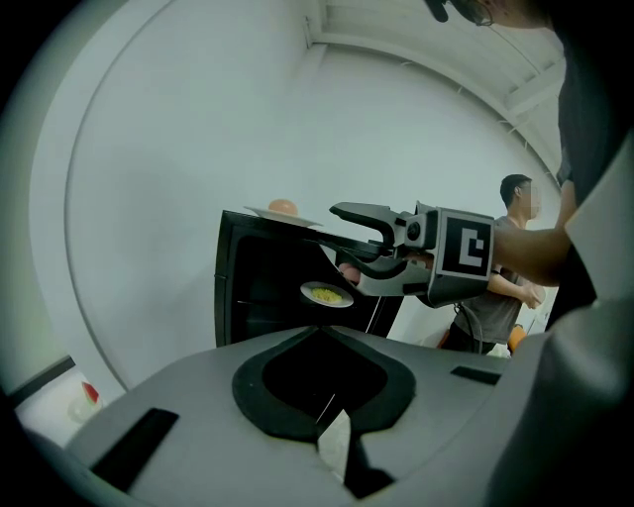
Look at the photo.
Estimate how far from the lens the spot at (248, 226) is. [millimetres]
227 mm
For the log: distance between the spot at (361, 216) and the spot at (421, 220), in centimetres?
6.7 cm
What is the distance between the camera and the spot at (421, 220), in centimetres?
11.7 cm
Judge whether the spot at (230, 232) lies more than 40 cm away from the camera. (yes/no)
No
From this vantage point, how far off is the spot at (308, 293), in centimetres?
38.5 cm
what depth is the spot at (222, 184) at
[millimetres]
536 mm
